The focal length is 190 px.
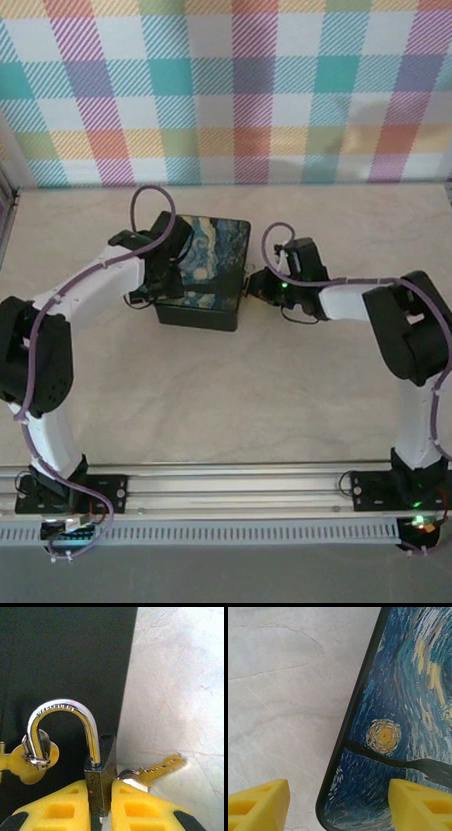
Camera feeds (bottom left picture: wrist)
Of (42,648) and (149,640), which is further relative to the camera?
(149,640)

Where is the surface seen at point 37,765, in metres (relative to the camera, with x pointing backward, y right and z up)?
(-0.080, -0.033, -0.021)

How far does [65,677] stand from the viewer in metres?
0.090

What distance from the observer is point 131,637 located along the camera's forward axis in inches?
4.62

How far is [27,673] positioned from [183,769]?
0.084m

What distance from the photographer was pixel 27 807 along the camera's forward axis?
0.211 ft

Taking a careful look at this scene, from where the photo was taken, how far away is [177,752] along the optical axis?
9.6 cm

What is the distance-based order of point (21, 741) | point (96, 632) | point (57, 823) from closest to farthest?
point (57, 823) < point (21, 741) < point (96, 632)

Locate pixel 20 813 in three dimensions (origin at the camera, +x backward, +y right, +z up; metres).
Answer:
(-0.060, -0.030, -0.032)

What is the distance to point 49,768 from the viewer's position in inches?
3.59

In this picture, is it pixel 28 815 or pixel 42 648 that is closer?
pixel 28 815

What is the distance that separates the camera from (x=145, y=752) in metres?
0.107

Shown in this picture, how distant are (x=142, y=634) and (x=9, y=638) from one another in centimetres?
7.5

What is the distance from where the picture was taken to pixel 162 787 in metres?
0.099

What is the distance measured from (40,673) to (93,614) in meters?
0.043

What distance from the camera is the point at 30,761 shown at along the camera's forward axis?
0.078 metres

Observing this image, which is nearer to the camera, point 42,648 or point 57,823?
point 57,823

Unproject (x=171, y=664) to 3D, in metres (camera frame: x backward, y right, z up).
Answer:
(-0.100, 0.031, 0.028)

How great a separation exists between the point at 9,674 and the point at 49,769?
4.8 centimetres

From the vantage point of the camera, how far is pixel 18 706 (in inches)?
2.98

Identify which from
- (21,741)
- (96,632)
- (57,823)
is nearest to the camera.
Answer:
(57,823)

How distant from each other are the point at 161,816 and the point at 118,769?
2.26 inches
